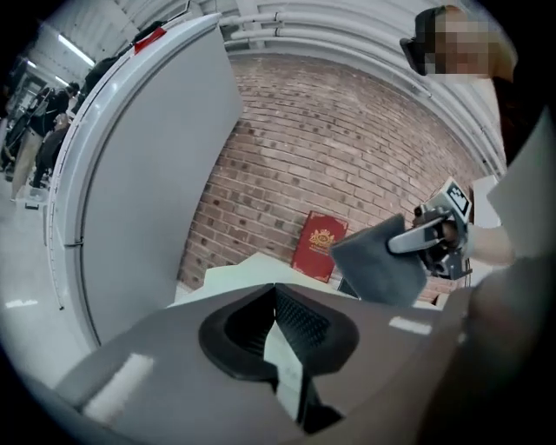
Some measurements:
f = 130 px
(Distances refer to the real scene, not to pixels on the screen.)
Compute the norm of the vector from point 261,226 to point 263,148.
About 44.5 centimeters apart.
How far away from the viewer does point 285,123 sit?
69.3 centimeters or so.
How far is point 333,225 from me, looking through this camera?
Around 53.3 centimeters.
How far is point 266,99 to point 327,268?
My estimate is 110.4 centimeters.
